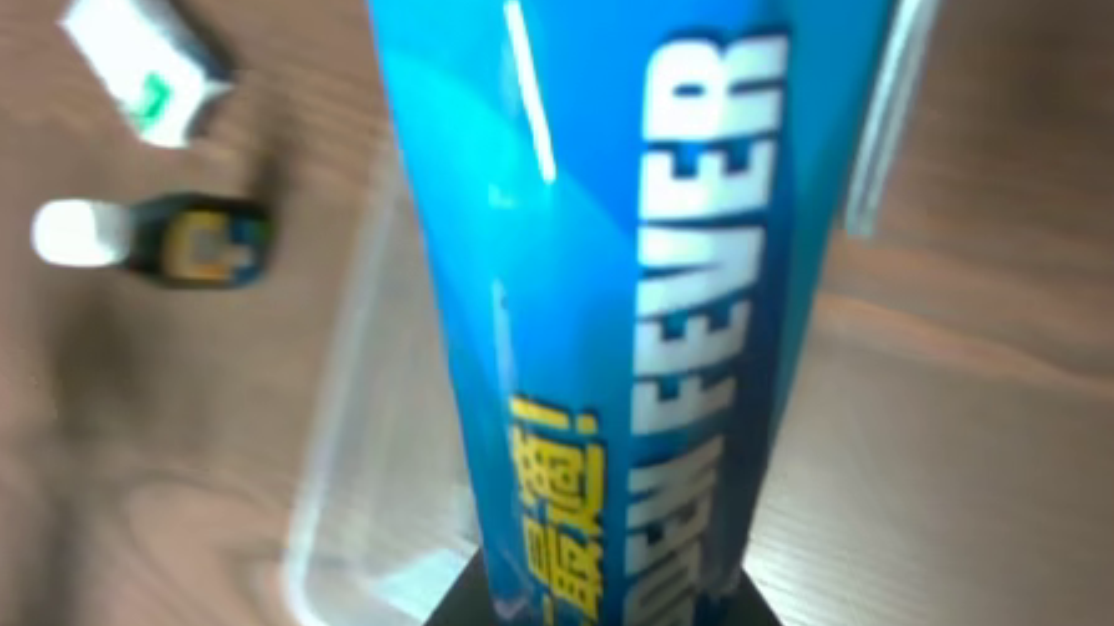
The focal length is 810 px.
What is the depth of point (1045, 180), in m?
0.314
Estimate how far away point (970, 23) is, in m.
0.327
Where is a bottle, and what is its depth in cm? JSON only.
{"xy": [190, 238], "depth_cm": 41.5}
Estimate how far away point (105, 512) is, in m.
0.514
